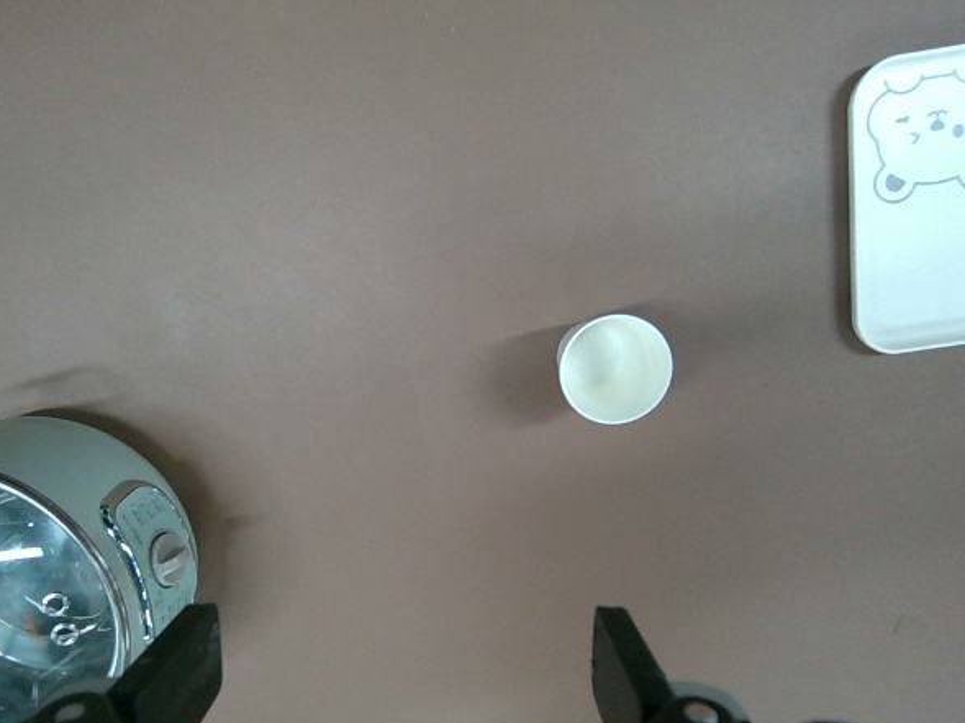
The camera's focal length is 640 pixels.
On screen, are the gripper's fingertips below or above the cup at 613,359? Below
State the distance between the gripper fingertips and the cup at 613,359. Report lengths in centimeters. About 39.4cm
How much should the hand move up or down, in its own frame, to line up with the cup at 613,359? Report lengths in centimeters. 6.4cm up
